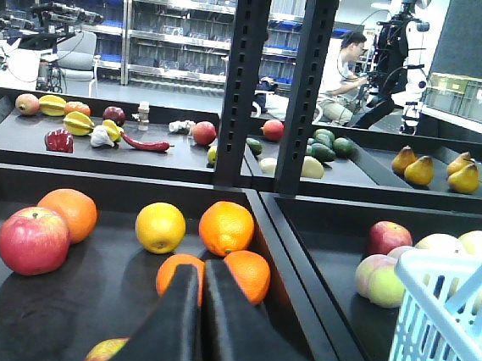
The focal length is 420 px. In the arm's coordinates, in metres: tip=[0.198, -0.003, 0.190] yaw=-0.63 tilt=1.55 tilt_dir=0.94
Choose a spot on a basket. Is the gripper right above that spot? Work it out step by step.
Basket: at (435, 355)
Going straight down, the gripper lands: below the image
Gap right in the image ≈ 0.252 m
Gap up in the image ≈ 0.200 m
Image right, in the arm's axes = (cos(yaw), sin(yaw)) = (cos(-0.63), sin(-0.63)) = (0.808, -0.589)
Image up, in the arm's axes = (-sin(yaw), cos(yaw)) = (0.589, 0.808)
Move = gap right × image right + gap up × image up = 0.252 × (0.808, -0.589) + 0.200 × (0.589, 0.808) = (0.321, 0.013) m
Goal = tip + move = (0.198, -0.003) + (0.321, 0.013) = (0.519, 0.010) m
Distance to move = √(0.321² + 0.013²) = 0.321 m
Lined up (within 0.02 m)? 0.321 ≥ 0.02, so no
